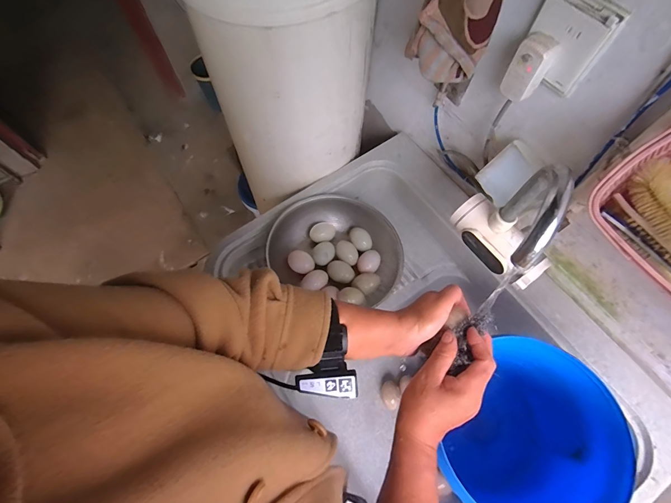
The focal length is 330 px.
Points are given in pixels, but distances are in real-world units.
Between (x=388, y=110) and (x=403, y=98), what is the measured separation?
7.0cm

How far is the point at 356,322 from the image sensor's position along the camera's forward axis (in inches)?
14.80

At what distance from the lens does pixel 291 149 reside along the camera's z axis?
2.144 ft

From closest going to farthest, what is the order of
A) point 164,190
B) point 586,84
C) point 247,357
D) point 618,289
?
point 247,357 < point 586,84 < point 618,289 < point 164,190

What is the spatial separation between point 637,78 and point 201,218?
152.1 centimetres

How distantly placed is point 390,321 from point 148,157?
1.739 meters

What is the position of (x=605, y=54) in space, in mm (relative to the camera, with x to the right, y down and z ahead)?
(324, -237, 398)

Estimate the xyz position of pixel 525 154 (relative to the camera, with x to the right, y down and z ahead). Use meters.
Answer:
(0.315, -0.161, 0.549)

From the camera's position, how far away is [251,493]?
0.210 meters

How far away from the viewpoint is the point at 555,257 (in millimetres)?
614

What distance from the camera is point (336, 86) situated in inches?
22.14

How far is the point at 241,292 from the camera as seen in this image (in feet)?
1.115

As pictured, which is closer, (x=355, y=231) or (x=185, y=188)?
(x=355, y=231)

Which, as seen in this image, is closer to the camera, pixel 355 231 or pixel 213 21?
pixel 213 21

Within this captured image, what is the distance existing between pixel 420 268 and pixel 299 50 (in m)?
0.510

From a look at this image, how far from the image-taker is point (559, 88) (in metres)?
0.449

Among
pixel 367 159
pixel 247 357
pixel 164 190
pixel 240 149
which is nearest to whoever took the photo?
pixel 247 357

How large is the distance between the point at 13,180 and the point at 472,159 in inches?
76.24

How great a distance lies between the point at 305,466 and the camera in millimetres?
267

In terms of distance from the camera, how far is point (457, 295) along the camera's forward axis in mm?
418

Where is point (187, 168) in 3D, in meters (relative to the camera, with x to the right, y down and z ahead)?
(-0.758, -0.424, 1.690)

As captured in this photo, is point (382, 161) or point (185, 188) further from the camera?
point (185, 188)

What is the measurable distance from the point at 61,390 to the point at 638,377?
80.3cm
